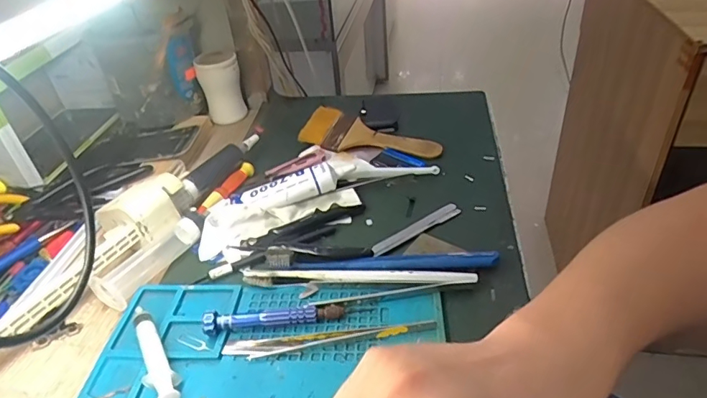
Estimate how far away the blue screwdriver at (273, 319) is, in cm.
35.8
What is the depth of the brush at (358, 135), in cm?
55.5
